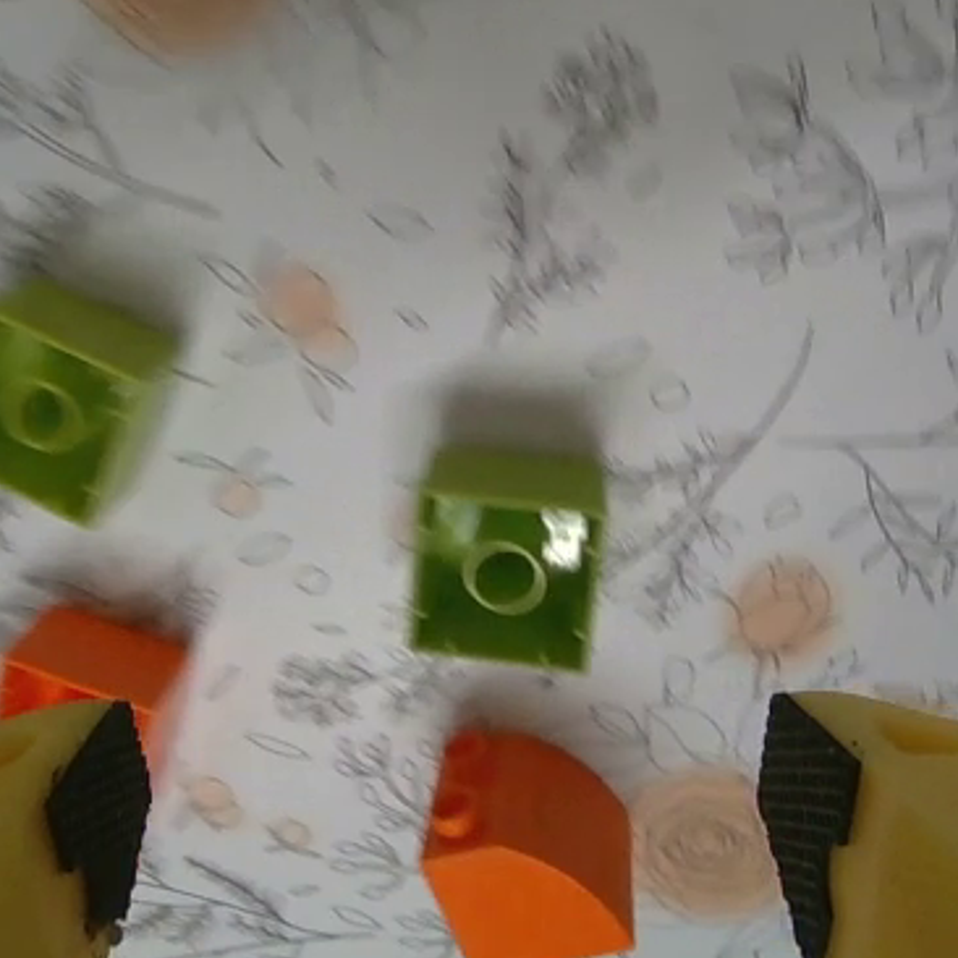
Once the picture is rotated 180 degrees, which would have the smaller top-origin y pixel value, the green lego seen at (506, 556) or the orange lego seen at (527, 851)?
the orange lego
Which of the orange lego seen at (527, 851) or the green lego seen at (506, 556) would a wiper moving upward from the image's bottom border reach sooner?
the orange lego
